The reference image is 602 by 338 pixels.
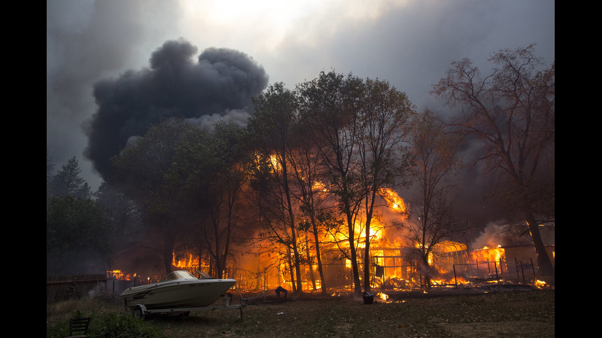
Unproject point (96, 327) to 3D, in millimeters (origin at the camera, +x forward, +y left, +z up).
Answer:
(8617, 5282, -4102)

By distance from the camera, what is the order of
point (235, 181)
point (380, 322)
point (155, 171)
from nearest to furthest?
point (380, 322) → point (235, 181) → point (155, 171)

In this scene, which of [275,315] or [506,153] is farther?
[506,153]

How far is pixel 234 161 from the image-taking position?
31.5 meters

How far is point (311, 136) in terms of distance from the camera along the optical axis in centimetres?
2622

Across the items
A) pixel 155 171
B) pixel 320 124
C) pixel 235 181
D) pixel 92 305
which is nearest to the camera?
pixel 92 305

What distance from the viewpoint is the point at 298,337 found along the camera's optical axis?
1041 cm

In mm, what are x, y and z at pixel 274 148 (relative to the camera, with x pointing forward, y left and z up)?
(27938, 2234, 1746)

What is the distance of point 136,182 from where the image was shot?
120 feet

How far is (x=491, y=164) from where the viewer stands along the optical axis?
30.6 m

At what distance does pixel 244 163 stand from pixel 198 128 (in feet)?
33.3

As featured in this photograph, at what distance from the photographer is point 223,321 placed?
536 inches

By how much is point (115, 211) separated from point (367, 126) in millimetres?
46554

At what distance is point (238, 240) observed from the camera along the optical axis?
34.7 metres

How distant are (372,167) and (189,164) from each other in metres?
17.6

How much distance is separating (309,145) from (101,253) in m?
26.8

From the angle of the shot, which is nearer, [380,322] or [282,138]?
[380,322]

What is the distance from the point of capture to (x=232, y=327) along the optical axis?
12367 mm

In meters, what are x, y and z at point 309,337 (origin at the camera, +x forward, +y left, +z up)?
(10.41, -0.28, -5.24)

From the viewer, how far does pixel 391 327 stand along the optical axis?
11.1 meters

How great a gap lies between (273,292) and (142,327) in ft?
69.0

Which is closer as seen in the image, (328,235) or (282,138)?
(282,138)

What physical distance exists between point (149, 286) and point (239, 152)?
17768 mm
